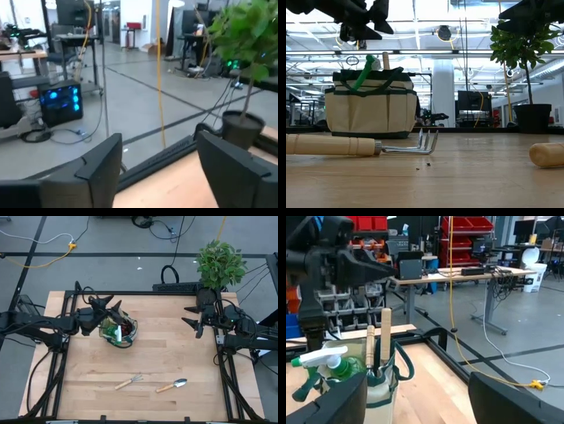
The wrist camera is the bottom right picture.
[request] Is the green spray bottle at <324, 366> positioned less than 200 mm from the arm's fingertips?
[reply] No.
